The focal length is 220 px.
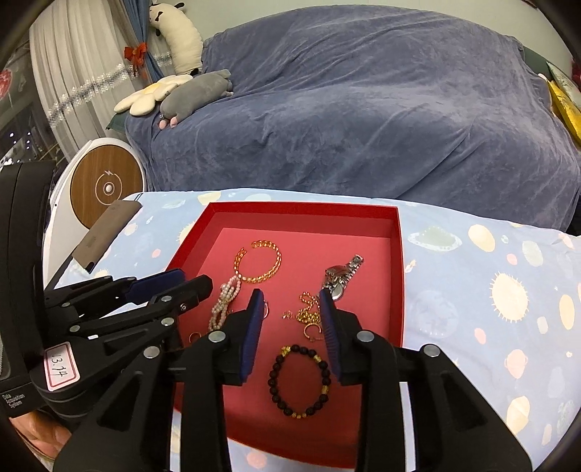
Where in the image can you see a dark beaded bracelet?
(300, 381)

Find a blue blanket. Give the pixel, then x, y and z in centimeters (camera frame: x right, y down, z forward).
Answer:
(363, 109), at (22.7, -39.2, 58.8)

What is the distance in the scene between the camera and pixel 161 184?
105.5 cm

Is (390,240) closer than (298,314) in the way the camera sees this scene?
No

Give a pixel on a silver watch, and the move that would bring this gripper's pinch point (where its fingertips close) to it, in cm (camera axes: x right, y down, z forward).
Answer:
[340,278], offset (4.9, 0.7, 9.3)

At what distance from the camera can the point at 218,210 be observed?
0.970 ft

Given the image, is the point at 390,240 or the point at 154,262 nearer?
the point at 390,240

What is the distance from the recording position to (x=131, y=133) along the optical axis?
89.1 centimetres

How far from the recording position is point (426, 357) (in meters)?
0.060

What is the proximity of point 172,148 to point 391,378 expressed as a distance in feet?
3.684

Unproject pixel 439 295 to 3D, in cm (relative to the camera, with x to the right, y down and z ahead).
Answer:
(15.4, 6.2, 18.9)

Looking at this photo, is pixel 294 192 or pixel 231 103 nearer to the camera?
pixel 294 192

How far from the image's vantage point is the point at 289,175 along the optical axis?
0.784m

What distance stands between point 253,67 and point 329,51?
486mm

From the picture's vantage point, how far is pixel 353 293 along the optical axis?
0.216 meters

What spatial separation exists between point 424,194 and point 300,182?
0.429 metres

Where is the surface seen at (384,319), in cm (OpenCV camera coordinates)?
(8.9, 7.9, 18.9)

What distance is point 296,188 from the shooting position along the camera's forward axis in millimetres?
808

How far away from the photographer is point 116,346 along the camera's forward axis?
0.223ft

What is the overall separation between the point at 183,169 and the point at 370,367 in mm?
1089
